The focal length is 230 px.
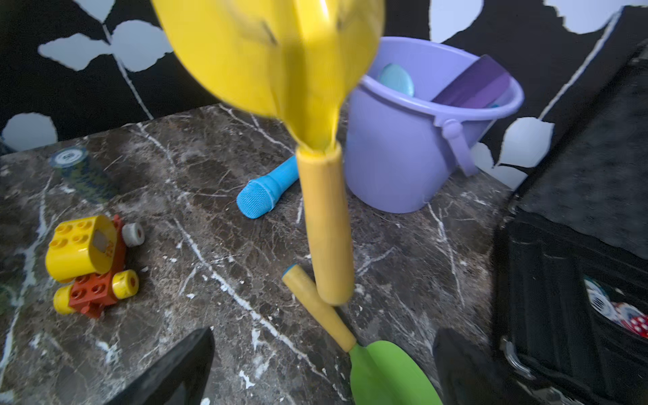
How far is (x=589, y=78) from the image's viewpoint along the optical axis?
1.108ft

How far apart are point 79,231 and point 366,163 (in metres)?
0.32

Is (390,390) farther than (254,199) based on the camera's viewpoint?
No

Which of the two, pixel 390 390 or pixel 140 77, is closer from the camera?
pixel 390 390

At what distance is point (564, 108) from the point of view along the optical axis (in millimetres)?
369

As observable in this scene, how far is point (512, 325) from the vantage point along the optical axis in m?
0.24

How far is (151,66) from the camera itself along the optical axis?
453mm

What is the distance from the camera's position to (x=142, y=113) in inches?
19.18

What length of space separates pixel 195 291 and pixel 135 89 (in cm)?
43.3

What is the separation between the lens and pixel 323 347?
245mm

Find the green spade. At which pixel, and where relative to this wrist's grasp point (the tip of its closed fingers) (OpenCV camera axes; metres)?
(385,375), offset (0.066, 0.108, 0.136)

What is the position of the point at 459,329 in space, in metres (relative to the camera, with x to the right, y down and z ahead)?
(0.164, 0.135, 0.269)

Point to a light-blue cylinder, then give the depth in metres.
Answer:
(266, 189), 0.314 metres

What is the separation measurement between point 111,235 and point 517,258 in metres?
0.52

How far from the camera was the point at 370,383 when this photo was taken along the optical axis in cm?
22.6

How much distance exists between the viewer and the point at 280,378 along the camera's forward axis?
8.83 inches

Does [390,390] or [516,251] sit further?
[516,251]

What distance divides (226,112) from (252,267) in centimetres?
36.2

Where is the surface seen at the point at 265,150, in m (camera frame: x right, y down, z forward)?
(-0.106, -0.103, 0.434)
